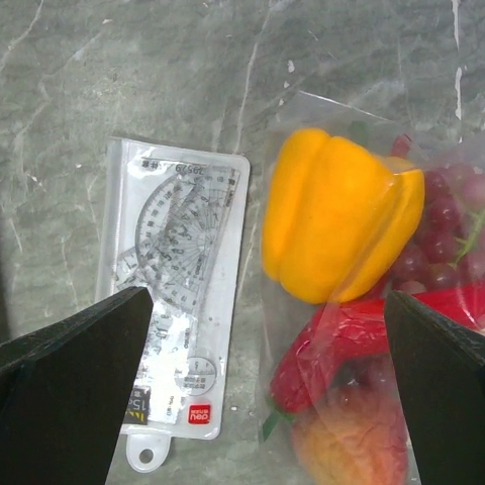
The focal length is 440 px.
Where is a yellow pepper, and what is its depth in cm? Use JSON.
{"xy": [346, 199], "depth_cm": 18.8}
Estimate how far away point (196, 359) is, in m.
0.262
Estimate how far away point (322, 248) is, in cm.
19.4
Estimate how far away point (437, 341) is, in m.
0.099
